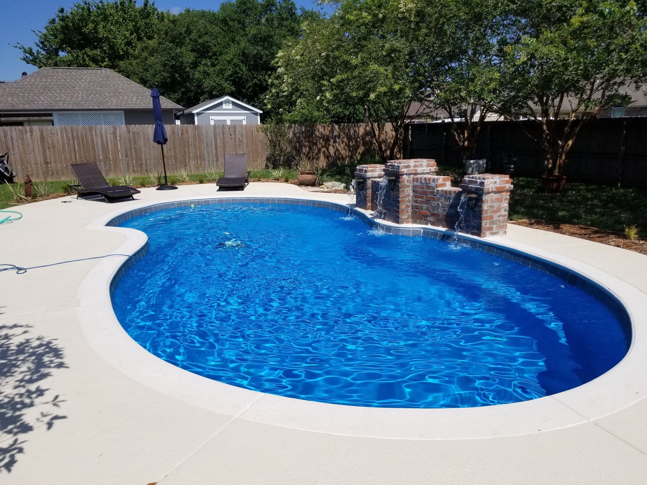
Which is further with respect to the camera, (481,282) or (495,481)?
(481,282)

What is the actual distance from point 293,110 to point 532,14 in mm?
18650

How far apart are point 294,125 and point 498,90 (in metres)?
10.2

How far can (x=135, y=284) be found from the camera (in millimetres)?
6660

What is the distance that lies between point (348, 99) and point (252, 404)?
13.3 m

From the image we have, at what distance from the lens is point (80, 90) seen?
917 inches

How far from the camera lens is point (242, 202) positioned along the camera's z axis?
1312 cm

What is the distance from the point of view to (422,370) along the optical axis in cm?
446

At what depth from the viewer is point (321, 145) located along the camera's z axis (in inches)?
803

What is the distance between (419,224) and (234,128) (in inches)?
461

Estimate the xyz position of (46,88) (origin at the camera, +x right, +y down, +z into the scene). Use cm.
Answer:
(-1324, -737, 2259)

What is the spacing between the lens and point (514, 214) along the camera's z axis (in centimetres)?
988

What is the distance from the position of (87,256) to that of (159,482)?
5276 mm

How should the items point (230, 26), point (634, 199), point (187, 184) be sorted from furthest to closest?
point (230, 26), point (187, 184), point (634, 199)

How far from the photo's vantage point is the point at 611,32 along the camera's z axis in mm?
8148

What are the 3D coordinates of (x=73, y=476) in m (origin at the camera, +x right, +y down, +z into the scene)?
(-1.33, 1.25, 2.52)

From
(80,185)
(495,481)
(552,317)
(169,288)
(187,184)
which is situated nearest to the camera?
(495,481)

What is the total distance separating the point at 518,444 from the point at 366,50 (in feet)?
42.5

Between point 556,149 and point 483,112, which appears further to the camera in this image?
point 483,112

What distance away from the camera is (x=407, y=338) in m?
5.10

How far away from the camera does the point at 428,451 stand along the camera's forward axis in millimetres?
2701

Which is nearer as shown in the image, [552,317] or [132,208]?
[552,317]

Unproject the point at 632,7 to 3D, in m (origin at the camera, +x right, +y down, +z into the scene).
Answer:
(5.16, -3.92, 7.88)
